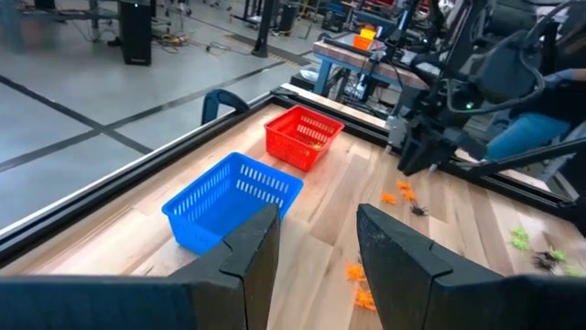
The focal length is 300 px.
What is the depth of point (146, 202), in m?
0.385
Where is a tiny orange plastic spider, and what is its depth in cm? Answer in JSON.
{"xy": [387, 197], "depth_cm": 53.5}
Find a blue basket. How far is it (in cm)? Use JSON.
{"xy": [241, 184], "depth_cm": 43.9}
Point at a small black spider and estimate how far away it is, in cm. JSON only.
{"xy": [419, 211], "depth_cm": 52.0}
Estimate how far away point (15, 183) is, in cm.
141.5
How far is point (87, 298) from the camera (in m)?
0.034
